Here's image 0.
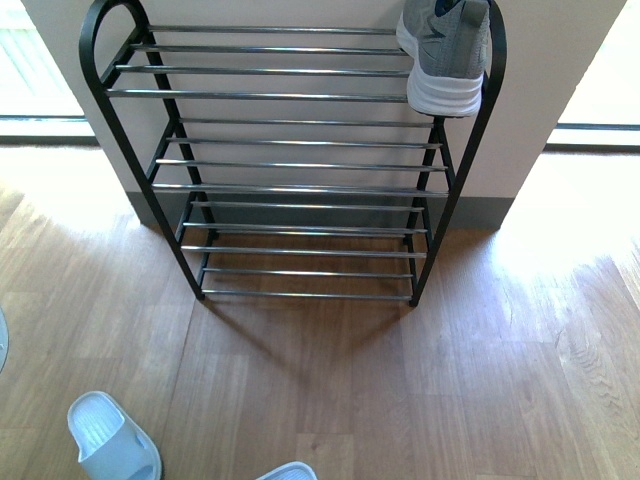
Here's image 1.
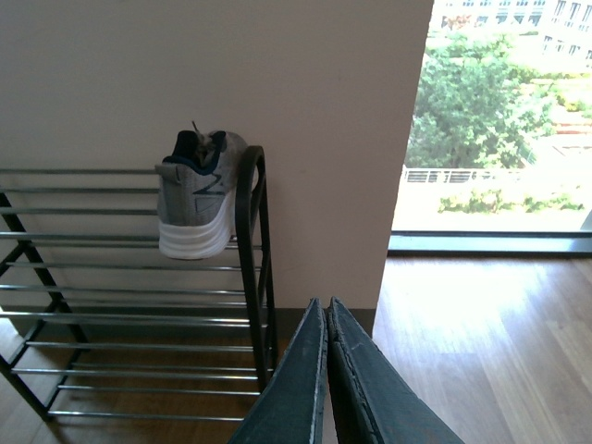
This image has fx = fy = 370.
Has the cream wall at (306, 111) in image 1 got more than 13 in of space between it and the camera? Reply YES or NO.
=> YES
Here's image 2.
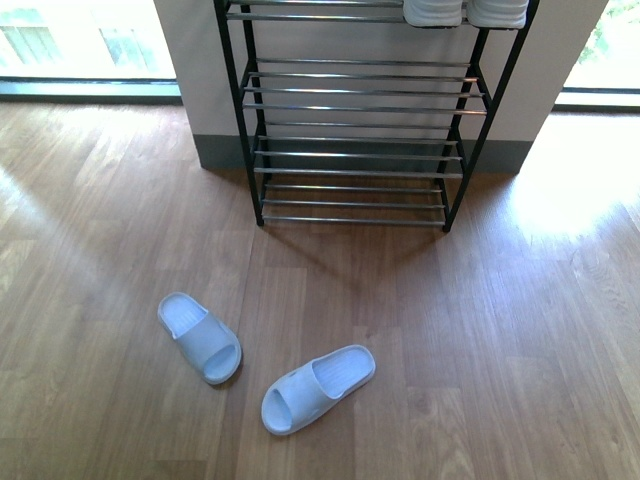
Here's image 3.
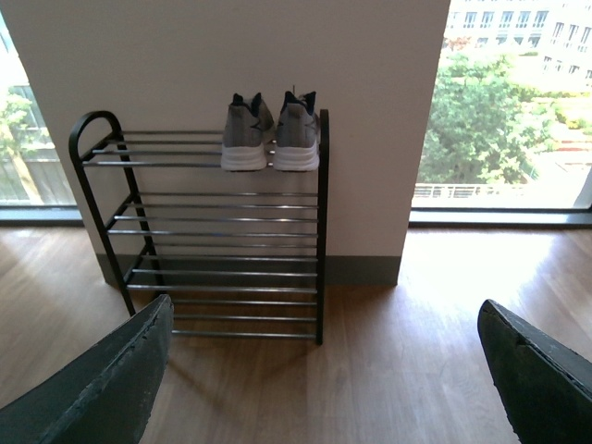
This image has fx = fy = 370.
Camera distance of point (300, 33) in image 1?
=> 19.7 in
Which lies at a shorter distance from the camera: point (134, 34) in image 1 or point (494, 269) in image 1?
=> point (134, 34) in image 1
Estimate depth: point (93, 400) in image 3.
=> 2.6 in
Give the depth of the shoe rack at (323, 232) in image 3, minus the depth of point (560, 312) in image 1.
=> -11.0 in
